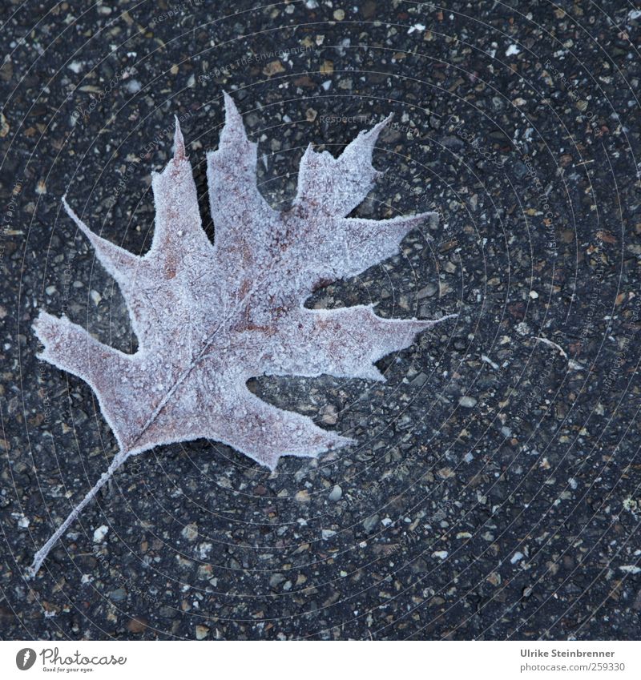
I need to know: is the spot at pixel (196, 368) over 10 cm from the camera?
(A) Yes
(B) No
(A) Yes
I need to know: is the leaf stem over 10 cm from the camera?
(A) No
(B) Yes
(B) Yes
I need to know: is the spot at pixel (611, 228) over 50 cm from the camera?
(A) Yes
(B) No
(B) No
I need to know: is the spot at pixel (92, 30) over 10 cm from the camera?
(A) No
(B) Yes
(B) Yes
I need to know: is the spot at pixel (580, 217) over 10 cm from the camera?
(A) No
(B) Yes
(B) Yes
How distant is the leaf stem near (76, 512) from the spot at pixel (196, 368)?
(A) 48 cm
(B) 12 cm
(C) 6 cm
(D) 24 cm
(C) 6 cm
